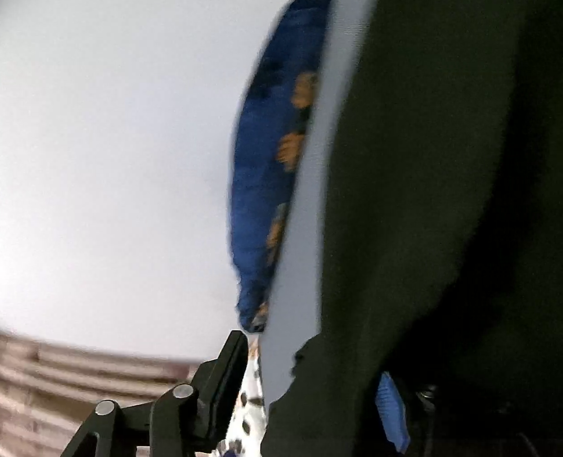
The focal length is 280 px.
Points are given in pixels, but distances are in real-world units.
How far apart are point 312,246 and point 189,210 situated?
361 mm

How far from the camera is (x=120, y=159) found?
493mm

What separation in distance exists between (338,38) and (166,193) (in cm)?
45.5

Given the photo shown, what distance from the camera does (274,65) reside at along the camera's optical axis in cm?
33.8

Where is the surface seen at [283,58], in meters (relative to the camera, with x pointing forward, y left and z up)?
(0.327, 0.002, 0.236)

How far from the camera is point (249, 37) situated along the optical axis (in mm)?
365

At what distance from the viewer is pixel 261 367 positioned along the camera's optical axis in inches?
33.66

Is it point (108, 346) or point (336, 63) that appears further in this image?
point (108, 346)

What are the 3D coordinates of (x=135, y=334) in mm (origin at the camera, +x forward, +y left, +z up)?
(935, 598, -400)

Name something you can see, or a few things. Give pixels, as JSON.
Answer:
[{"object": "pants", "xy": [440, 231]}]

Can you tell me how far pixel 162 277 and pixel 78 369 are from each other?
0.94 m

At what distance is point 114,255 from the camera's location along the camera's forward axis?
0.66 m

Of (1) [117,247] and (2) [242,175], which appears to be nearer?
(2) [242,175]

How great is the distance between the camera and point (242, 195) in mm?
469

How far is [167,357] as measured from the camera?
42.95 inches

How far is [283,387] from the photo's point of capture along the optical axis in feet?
1.65

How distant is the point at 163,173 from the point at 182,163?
0.05 metres

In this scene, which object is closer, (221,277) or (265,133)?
(265,133)
